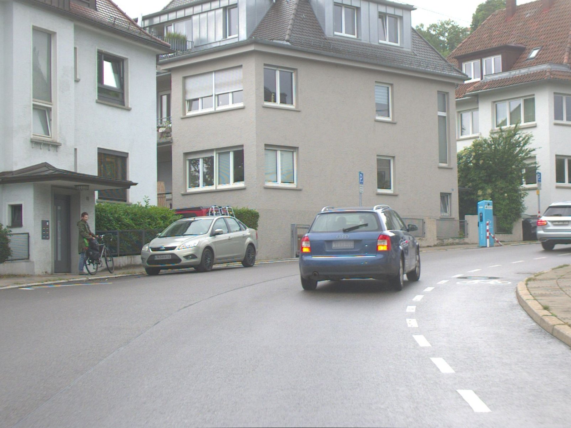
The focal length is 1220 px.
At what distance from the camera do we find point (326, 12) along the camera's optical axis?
49.0m

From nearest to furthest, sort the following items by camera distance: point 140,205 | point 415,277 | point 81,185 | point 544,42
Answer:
1. point 415,277
2. point 81,185
3. point 140,205
4. point 544,42

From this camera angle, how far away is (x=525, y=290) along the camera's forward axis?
2030 centimetres

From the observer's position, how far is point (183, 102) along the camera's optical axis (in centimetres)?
4885

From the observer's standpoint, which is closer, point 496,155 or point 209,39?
point 209,39

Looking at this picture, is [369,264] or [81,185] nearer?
[369,264]

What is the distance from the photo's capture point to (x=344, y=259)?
19.7 m

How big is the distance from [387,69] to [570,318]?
1434 inches

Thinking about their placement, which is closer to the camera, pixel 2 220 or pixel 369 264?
pixel 369 264

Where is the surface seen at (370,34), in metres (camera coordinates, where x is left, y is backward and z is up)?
(-3.53, -50.41, 7.35)

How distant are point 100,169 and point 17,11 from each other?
575 centimetres

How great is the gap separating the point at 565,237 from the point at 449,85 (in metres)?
19.1

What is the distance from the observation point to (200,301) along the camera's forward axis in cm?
1858

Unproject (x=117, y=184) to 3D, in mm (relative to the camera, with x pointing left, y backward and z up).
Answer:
(4728, -34372, 815)

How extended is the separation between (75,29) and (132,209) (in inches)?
217

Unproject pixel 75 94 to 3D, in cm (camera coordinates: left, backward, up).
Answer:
(601, -3496, 340)

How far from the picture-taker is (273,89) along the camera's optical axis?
150 ft

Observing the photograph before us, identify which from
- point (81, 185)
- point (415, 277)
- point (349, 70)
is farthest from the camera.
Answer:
point (349, 70)

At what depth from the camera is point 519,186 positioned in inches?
2131

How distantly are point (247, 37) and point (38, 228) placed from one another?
19.1 metres

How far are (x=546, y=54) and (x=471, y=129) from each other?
5618 millimetres

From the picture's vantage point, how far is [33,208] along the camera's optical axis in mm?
35643

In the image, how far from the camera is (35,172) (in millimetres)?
33006
